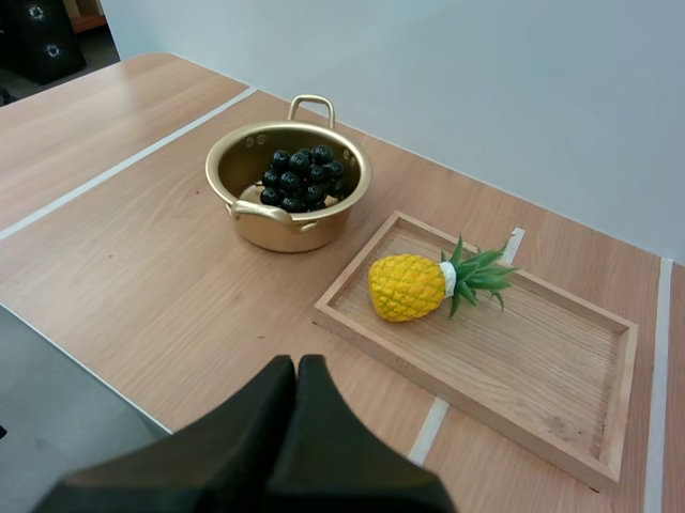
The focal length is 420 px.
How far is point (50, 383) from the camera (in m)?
1.04
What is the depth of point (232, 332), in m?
0.37
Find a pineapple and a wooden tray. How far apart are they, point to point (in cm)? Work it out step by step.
Pineapple: pixel (410, 285), depth ≈ 34.2 cm
Wooden tray: pixel (541, 369), depth ≈ 36.5 cm
Gap in the image plane ≈ 14.2 cm
Depth gap = 36.5 − 34.2 = 2.3 cm
Straight-line distance = √(gap in the image plane² + depth gap²) = √(14.2² + 2.3²) = 14.4 cm
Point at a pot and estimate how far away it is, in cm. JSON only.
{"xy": [239, 159], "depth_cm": 46.3}
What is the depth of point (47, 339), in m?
0.35
